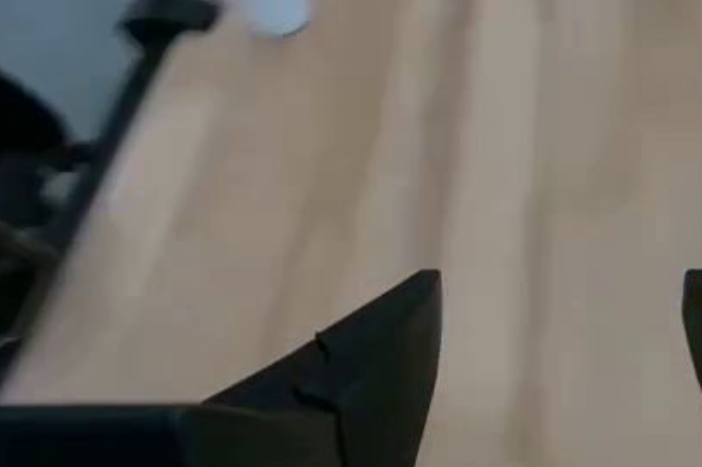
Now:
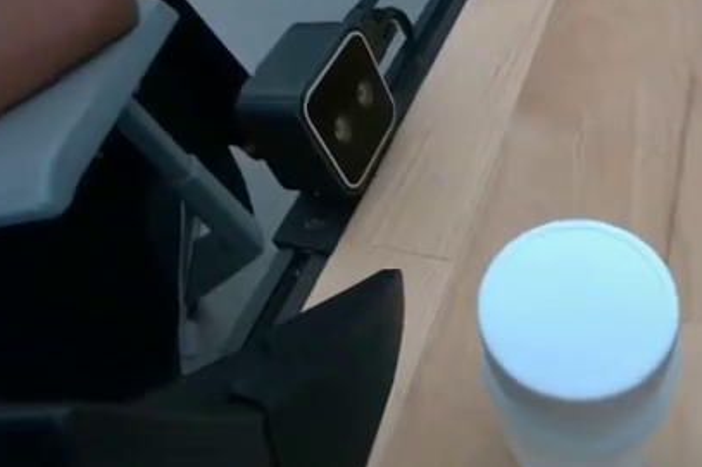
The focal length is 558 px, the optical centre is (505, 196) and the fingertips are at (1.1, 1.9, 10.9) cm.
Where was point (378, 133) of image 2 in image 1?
[24, 290]
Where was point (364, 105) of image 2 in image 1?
out of view
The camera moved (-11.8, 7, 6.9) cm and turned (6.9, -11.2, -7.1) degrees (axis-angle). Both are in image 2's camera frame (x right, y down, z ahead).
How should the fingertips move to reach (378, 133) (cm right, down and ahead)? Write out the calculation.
In image 1: (24, 290)
Lens distortion: small
Corrected for the turn = (24, 290) rotated by (-6.9, 11.2, 7.1) degrees = (171, 296)
Disparity in x = 171 - 378 = -207 px
Pixels from centre = 171 - 505 = -334 px
Depth = (focal length * move right - pixels from centre * move ahead) / disparity = (558 * (-11.8) - (-334) * 6.9) / (-207) = (-6584.4 - (-2304.6)) / (-207) = -4279.8 / (-207) = 20.7 cm
Right of the camera = (x - centre x) * depth / focal length = (378 - 505) * 20.7 / 558 = -4.7 cm
Down from the camera = (y - centre y) * depth / focal length = (133 - 196) * 20.7 / 558 = -2.3 cm
From the fingertips = (right, down, depth) - fingertips = (-4.7, -2.3, 20.7) - (1.1, 1.9, 10.9) = (-5.8, -4.2, 9.8) cm
Would closing now pinch that exact spot? no
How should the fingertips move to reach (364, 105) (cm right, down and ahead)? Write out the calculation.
In image 1: out of view, so can't triangulate
Depth: about 19.9 cm
Right of the camera = (x - centre x) * depth / focal length = (364 - 505) * 19.9 / 558 = -5.0 cm
Down from the camera = (y - centre y) * depth / focal length = (105 - 196) * 19.9 / 558 = -3.2 cm
From the fingertips = (right, down, depth) - fingertips = (-5.0, -3.2, 19.9) - (1.1, 1.9, 10.9) = (-6.1, -5.1, 9.0) cm
Would closing now pinch that exact spot? no
